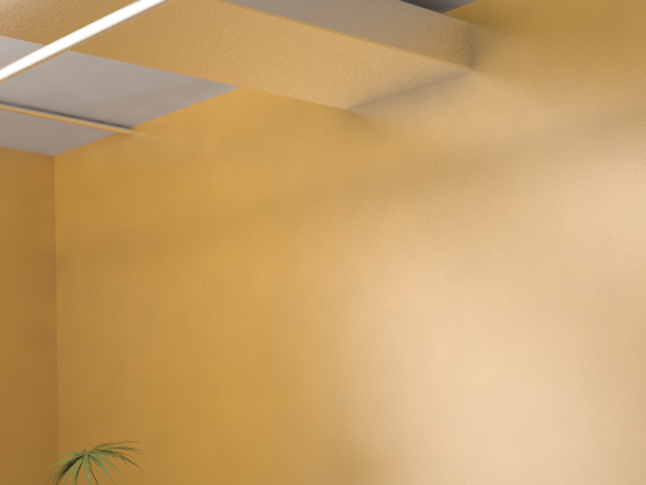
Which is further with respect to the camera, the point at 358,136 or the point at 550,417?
the point at 358,136

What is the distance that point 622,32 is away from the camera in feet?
21.7

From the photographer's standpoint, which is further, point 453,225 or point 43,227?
point 43,227

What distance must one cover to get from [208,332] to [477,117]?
2651mm

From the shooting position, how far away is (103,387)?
31.0ft

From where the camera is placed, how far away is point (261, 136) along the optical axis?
27.7 feet

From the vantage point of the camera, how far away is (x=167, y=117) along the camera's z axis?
9.21 m

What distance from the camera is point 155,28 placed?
608 centimetres

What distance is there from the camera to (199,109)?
8.95 m

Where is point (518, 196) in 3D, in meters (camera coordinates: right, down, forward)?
(1.10, -0.25, 6.95)

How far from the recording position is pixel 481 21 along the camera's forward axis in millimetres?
7262

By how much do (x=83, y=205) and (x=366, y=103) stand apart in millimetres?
3145

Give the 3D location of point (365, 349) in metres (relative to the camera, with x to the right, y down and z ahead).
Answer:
(0.27, 0.69, 7.61)

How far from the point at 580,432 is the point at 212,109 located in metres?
3.78

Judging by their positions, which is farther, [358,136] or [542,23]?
[358,136]

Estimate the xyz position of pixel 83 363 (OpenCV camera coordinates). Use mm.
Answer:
(-1995, 1001, 9676)

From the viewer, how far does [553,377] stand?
667cm

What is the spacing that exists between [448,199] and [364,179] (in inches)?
27.2

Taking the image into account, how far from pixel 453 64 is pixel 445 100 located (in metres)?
0.30

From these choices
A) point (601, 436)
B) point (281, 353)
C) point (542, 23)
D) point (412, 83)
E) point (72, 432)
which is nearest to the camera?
point (601, 436)

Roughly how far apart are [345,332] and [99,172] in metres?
3.08

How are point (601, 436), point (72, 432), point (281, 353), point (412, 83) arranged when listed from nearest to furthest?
point (601, 436) < point (412, 83) < point (281, 353) < point (72, 432)
